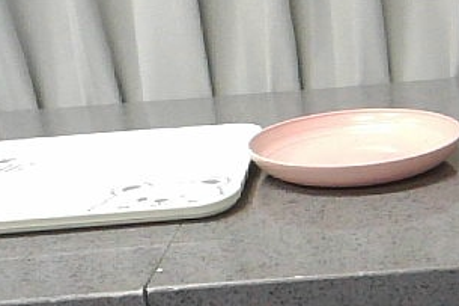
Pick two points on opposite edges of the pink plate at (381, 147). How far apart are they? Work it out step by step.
True size ≈ 19.2 cm
Edge pixels: (250, 147), (455, 147)
Size in the image = 455 - 250 = 205 px
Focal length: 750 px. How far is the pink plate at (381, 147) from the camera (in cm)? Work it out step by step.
Distance from the camera = focal length × true size / size in the image = 750 × 19.2 / 205 = 70.2 cm
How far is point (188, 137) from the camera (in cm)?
80.0
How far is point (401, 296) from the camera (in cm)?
47.7
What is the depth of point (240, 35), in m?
1.060
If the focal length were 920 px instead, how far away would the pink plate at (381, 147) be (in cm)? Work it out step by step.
Distance from the camera = focal length × true size / size in the image = 920 × 19.2 / 205 = 86.2 cm
